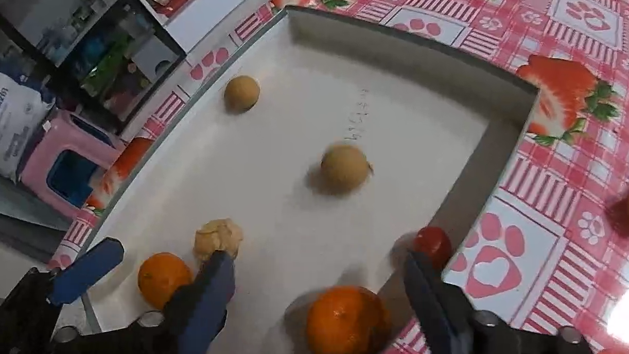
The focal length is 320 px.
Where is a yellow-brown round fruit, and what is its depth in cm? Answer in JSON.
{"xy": [241, 94], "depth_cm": 23.2}
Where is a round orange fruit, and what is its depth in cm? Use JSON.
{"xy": [163, 273], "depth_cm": 17.1}
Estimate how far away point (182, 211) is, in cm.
22.4
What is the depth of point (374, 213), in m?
0.174
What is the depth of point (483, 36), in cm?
20.8
